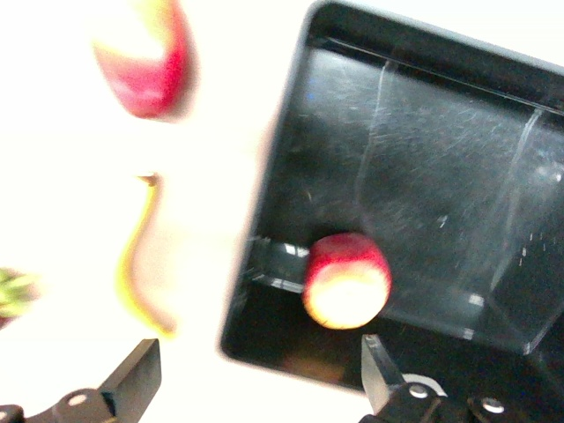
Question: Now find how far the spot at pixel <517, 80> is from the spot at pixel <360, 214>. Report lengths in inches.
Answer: Approximately 5.7 in

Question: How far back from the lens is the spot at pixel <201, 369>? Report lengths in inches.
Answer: Approximately 15.4 in

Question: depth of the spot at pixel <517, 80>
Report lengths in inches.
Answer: Approximately 8.4 in

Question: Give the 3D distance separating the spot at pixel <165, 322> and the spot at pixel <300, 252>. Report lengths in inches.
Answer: Approximately 6.8 in

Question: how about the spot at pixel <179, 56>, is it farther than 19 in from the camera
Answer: No

